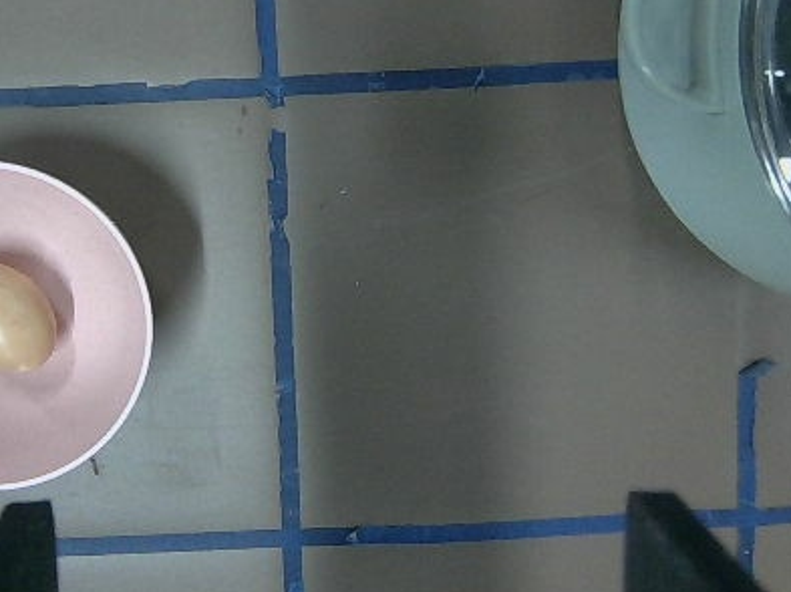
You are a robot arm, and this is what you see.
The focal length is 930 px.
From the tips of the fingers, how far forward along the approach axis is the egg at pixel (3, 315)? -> 11.1 in
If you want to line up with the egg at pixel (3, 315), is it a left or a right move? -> left
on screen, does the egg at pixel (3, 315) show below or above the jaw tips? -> above
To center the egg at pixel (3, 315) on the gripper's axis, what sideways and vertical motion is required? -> left 5.4 in and down 1.4 in
